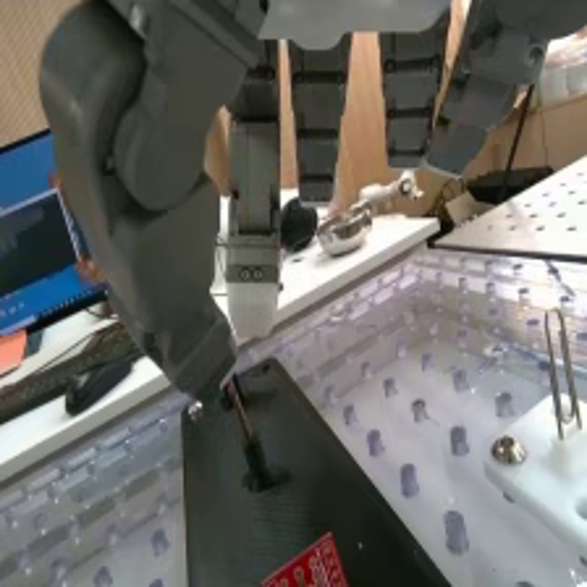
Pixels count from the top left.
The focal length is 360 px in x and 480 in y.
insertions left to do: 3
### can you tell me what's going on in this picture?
a grey robot hand is reaching down to a thin upright piece on a black board, with a clear studded surface around it and a desk with a screen behind.

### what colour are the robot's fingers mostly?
they're mostly grey.

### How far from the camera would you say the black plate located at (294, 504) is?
13.5 centimetres

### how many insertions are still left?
there are 3 insertions left.

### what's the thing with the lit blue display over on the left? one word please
monitor

